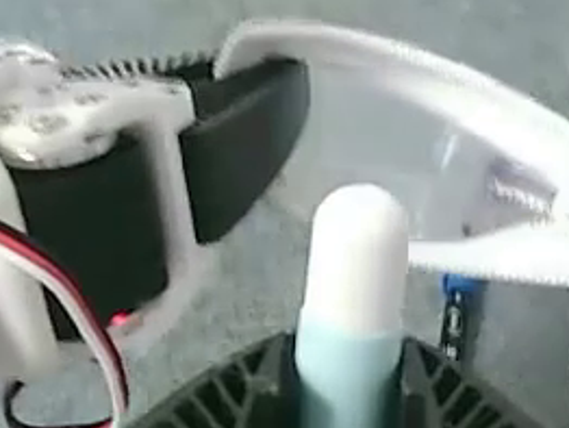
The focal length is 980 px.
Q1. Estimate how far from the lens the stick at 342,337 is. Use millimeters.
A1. Approximately 125 mm.

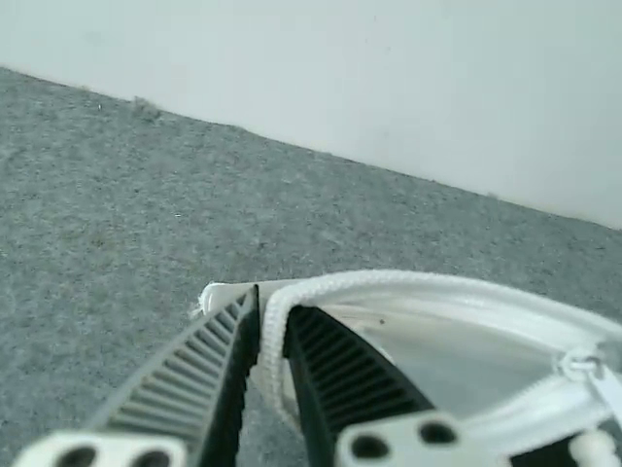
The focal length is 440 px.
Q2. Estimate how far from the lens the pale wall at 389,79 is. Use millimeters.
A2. Approximately 398 mm.

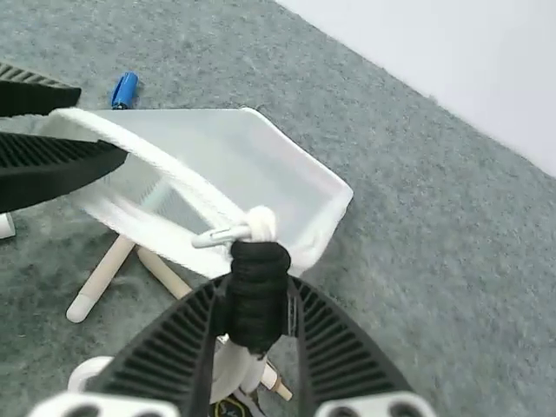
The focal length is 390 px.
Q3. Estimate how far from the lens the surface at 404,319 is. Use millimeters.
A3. Approximately 310 mm.

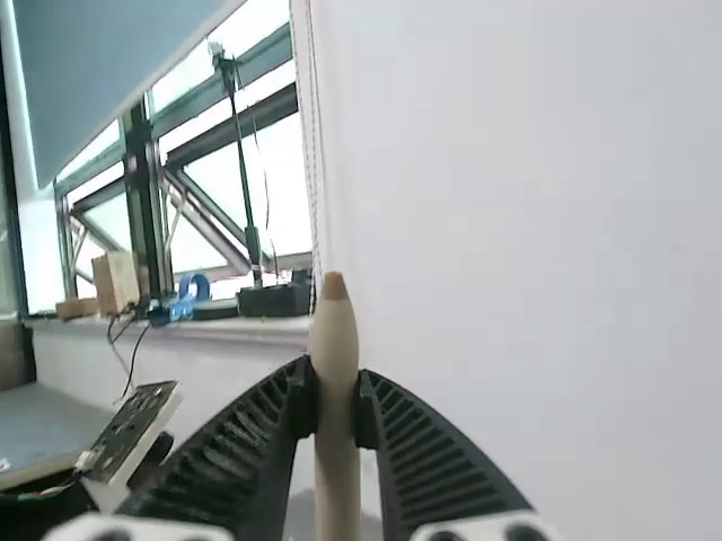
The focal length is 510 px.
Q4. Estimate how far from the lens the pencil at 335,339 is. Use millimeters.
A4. Approximately 123 mm.

